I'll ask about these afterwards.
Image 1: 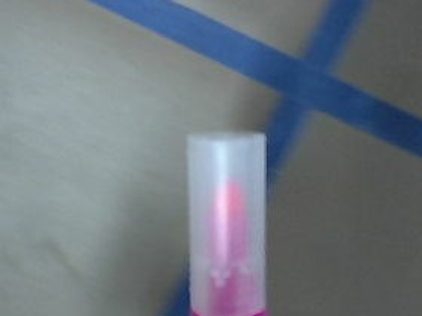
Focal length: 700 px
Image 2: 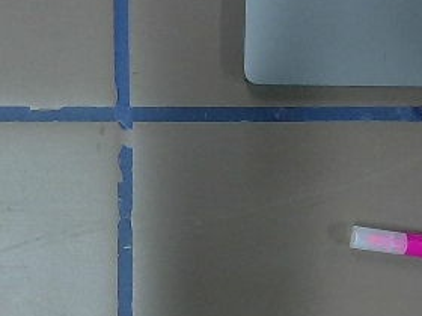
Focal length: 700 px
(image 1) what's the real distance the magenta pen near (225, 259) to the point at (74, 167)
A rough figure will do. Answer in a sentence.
Taking depth into account, the magenta pen near (225, 259) and the point at (74, 167) are 3 inches apart.
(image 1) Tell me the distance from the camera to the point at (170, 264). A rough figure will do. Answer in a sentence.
The camera's distance to the point at (170, 264) comes out to 8 inches.
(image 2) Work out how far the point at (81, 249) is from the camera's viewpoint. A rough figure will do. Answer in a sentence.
In camera coordinates, the point at (81, 249) has a depth of 19 inches.
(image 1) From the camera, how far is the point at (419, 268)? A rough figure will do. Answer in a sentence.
The distance from the camera to the point at (419, 268) is 8 inches.
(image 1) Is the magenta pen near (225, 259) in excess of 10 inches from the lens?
no
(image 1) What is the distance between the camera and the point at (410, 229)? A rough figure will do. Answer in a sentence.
The camera's distance to the point at (410, 229) comes out to 8 inches.
